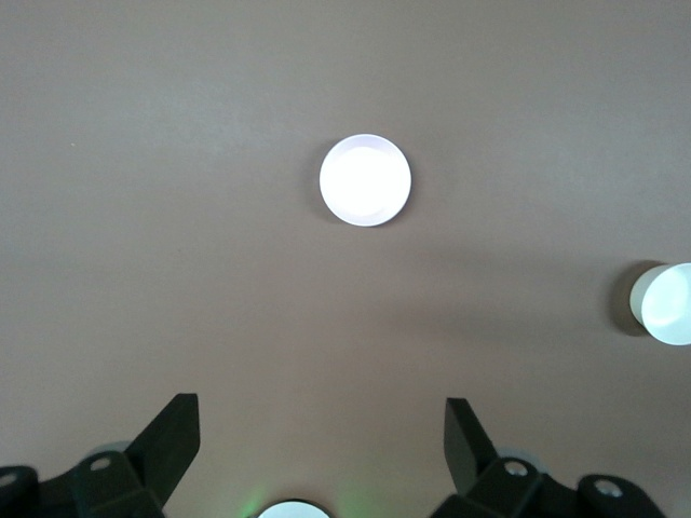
- Are the camera and point <414, 344> separated by more than 40 cm? Answer yes or no.
- Yes
- Under 20 cm from the camera, the white bowl at <664, 304>? Answer yes or no.
- No
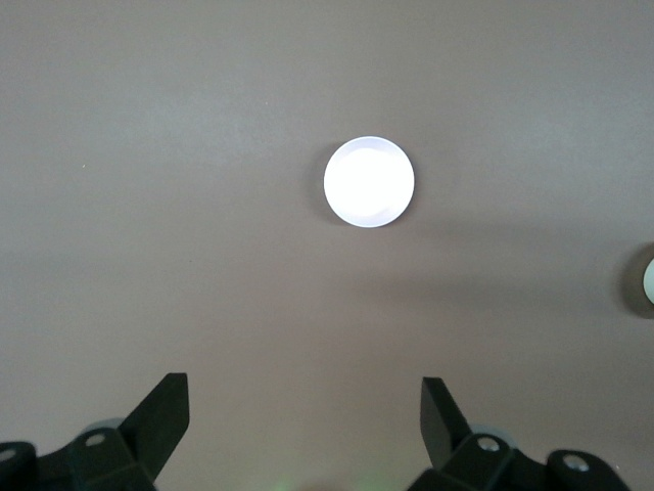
- Are the camera and point <398, 93> separated by more than 100 cm? Answer yes or no.
- No
- Under 100 cm from the camera, point <283, 344>? Answer yes or no.
- Yes
